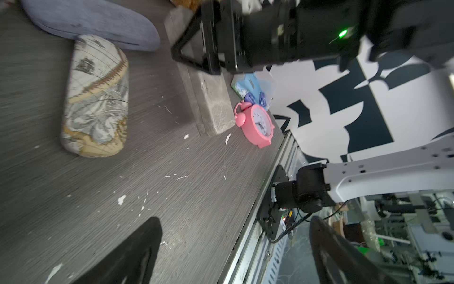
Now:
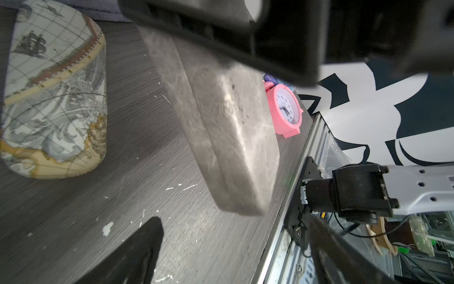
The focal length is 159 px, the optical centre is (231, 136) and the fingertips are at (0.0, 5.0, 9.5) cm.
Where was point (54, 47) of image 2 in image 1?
[98, 68]
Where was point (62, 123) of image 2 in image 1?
[102, 118]
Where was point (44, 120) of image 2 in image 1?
[92, 115]
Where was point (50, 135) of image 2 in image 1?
[95, 125]
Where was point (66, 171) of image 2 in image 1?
[101, 151]
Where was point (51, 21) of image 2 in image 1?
[97, 50]
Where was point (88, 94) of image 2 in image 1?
[118, 101]
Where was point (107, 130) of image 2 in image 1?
[127, 127]
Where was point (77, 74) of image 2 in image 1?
[112, 87]
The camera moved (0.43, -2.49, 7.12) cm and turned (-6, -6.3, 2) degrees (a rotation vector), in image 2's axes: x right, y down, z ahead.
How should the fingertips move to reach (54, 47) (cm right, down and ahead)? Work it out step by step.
Same point in image 1: (98, 68)
Lens distortion: small
Corrected for the turn = (98, 68) rotated by (6, 6.3, -2) degrees = (118, 58)
Shift in x = 118 - 54 = 64 px
Pixels from centre = 118 - 231 = -113 px
Depth = (focal length * move right - pixels from centre * move ahead) / shift = (159 * 0.43 - (-113) * 7.12) / 64 = (68.37 - (-804.56)) / 64 = 872.93 / 64 = 13.6 cm
Right of the camera ≈ -15.2 cm
Down from the camera ≈ -7.1 cm
From the fingertips = (right, down, depth) - fingertips = (-15.2, -7.1, 13.6) - (0.0, 5.0, 9.5) = (-15.2, -12.1, 4.1) cm
If I closed now, would that point be between the fingertips? no
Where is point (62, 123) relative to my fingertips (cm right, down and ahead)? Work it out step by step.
Same point in image 1: (102, 118)
Lens distortion: small
Corrected for the turn = (102, 118) rotated by (6, 6.3, -2) degrees = (126, 107)
Shift in x = 126 - 62 = 64 px
Pixels from centre = 126 - 231 = -105 px
Depth = (focal length * move right - pixels from centre * move ahead) / shift = (159 * 0.43 - (-105) * 7.12) / 64 = (68.37 - (-747.6)) / 64 = 815.97 / 64 = 12.7 cm
Right of the camera = (x - centre x) * depth / focal length = (62 - 231) * 12.7 / 159 = -13.5 cm
Down from the camera = (y - centre y) * depth / focal length = (123 - 136) * 12.7 / 159 = -1.0 cm
From the fingertips = (right, down, depth) - fingertips = (-13.5, -1.0, 12.7) - (0.0, 5.0, 9.5) = (-13.5, -6.0, 3.2) cm
If I closed now, would that point be between the fingertips? no
